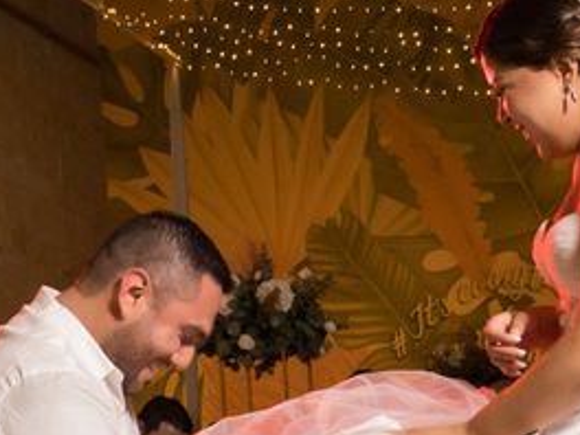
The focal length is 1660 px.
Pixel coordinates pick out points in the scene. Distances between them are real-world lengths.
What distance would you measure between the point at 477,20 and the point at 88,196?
93.7 inches

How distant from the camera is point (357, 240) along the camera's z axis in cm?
933

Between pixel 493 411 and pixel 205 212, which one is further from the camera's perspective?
pixel 205 212

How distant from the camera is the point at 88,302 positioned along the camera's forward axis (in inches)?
109

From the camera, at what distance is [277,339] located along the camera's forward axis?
7.66 meters

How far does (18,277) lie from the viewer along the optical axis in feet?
26.5

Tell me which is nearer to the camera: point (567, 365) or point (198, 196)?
point (567, 365)

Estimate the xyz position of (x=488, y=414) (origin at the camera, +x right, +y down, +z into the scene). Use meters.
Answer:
(0.28, 0.28, 2.31)

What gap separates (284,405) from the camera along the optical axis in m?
2.64

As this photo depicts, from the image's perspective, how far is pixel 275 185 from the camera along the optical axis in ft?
30.9

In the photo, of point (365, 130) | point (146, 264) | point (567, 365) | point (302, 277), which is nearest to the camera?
point (567, 365)

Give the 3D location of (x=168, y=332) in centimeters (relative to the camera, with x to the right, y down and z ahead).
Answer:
(-20, 19, 274)

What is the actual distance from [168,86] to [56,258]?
1.08 m

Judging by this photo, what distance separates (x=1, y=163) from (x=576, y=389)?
6.01 metres

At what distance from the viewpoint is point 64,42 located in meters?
9.02

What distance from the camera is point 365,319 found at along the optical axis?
30.4 feet

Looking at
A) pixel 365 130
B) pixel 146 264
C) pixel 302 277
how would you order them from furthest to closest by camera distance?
1. pixel 365 130
2. pixel 302 277
3. pixel 146 264

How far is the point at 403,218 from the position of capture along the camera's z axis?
30.6 ft

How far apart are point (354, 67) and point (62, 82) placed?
1.65m

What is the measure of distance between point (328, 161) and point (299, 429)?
6.90 metres

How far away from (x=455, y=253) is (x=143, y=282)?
6633mm

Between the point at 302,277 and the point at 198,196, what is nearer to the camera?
the point at 302,277

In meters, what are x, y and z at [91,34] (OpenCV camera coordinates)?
(-1.11, -1.02, 9.39)
